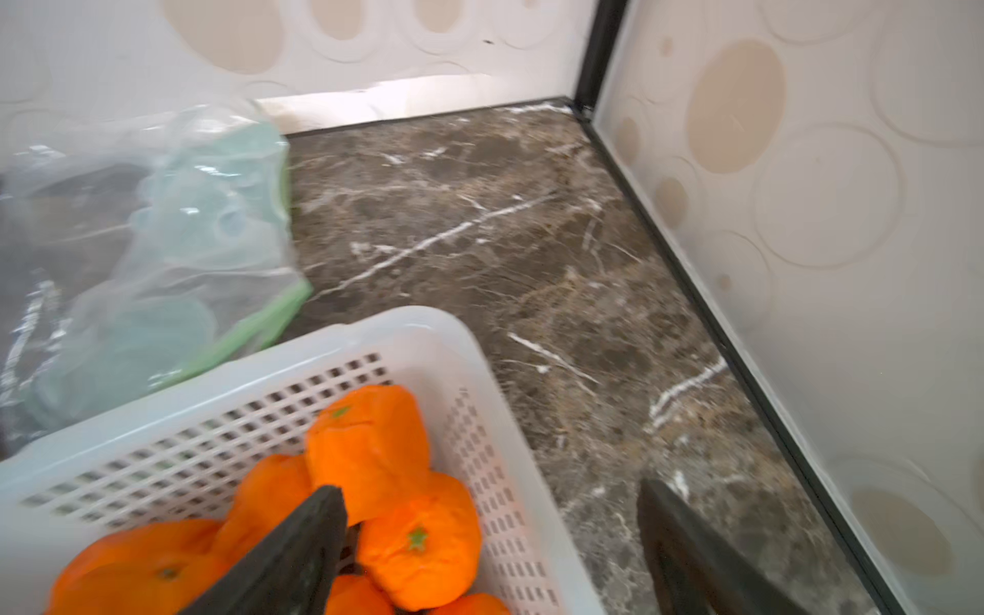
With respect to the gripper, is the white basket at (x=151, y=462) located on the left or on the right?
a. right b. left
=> b
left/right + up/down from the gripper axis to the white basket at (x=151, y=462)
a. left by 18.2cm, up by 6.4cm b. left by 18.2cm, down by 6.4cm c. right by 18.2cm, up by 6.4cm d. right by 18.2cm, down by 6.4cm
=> b
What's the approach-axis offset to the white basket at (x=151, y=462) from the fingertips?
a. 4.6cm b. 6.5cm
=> b
